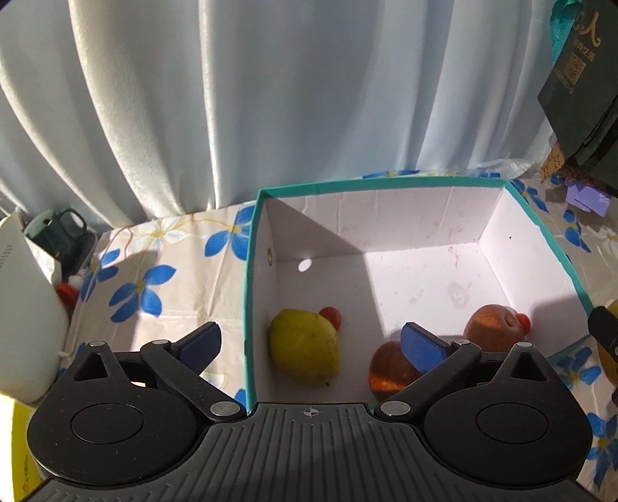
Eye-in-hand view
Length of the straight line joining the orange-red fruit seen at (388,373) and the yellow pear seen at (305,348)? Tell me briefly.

Best guess: 6.8 cm.

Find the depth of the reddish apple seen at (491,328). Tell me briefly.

Depth: 21.3 cm.

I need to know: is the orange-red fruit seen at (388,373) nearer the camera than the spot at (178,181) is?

yes

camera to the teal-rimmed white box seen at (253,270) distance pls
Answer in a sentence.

The depth is 21.4 cm.

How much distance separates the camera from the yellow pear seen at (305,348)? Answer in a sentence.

I'd estimate 21.8 cm.

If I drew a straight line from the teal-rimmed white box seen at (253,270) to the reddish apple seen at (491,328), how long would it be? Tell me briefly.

About 21.0 cm apart.

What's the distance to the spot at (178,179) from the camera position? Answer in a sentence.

The camera is 37.3 cm from the spot at (178,179).

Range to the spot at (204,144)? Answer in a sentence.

Its depth is about 34.6 cm.

